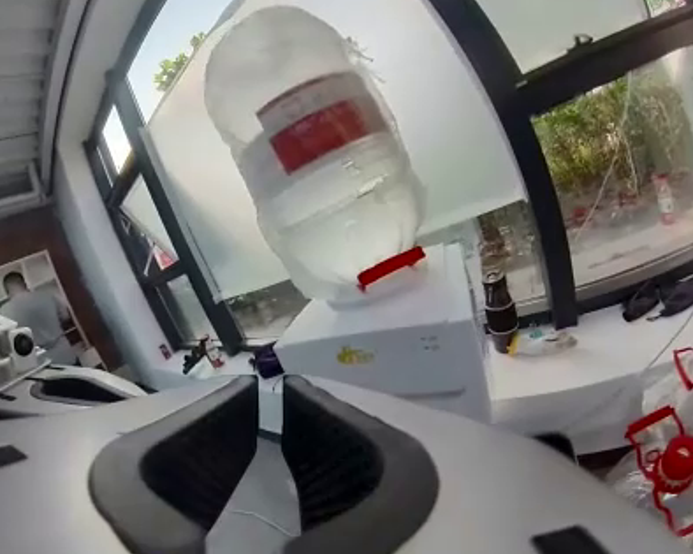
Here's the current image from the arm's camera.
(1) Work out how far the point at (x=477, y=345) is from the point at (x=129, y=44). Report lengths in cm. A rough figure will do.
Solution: 228 cm or so.
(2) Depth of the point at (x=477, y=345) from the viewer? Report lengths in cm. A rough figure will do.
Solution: The point at (x=477, y=345) sits about 32 cm away.
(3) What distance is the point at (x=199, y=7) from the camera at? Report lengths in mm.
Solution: It's 796 mm away.
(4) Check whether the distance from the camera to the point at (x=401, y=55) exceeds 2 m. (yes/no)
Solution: no
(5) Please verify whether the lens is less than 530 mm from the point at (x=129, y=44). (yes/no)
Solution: no
